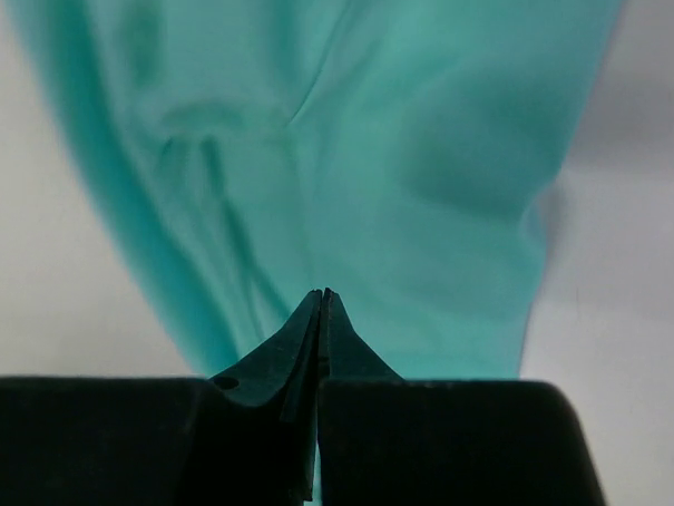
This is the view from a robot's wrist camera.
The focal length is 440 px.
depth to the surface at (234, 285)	26.2 cm
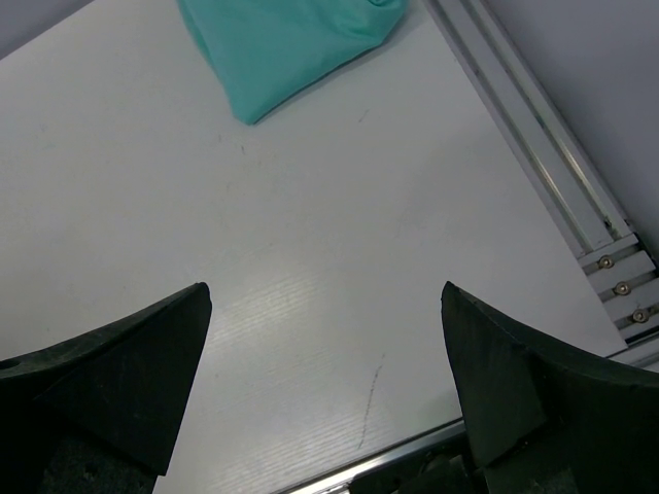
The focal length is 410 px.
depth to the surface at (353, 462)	41.3 cm
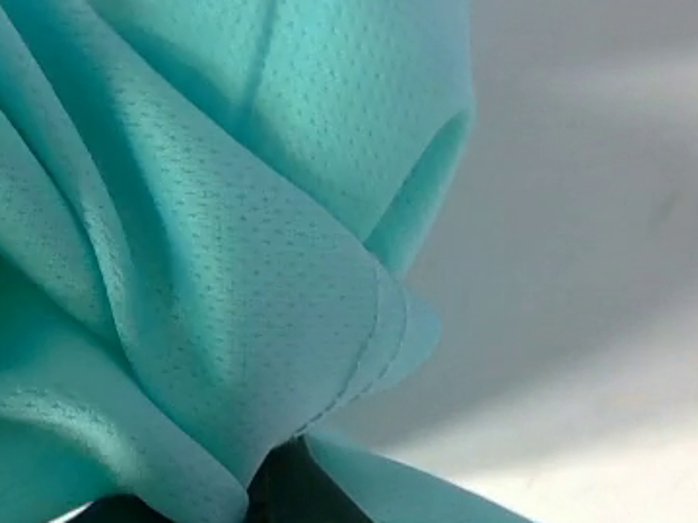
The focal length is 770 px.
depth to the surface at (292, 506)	8.7 cm
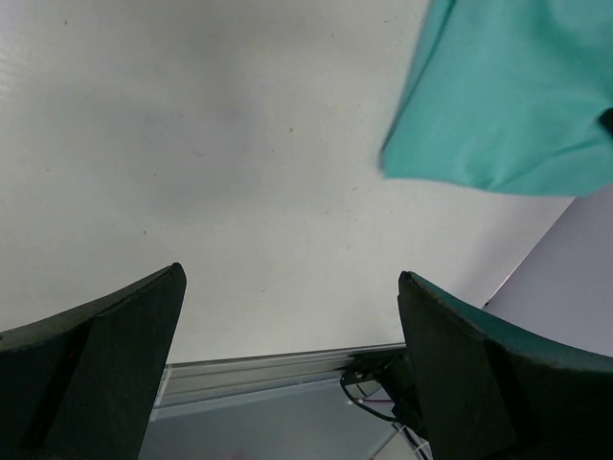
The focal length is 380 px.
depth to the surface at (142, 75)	23.0 cm
